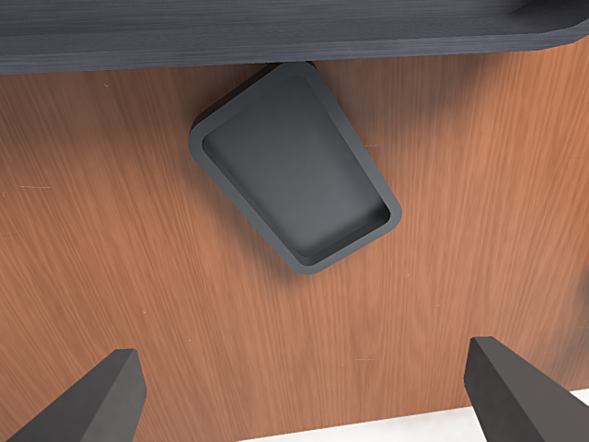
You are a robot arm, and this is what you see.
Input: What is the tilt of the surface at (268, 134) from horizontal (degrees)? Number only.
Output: 0
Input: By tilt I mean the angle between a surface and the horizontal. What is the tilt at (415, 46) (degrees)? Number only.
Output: 0
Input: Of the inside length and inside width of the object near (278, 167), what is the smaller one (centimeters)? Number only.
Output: 5.3
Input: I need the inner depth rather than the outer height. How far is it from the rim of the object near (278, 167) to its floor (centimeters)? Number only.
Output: 0.8
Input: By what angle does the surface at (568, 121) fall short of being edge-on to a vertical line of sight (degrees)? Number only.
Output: 90
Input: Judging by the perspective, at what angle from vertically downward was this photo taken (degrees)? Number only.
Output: 33
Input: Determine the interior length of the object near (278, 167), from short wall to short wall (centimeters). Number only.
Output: 8.7
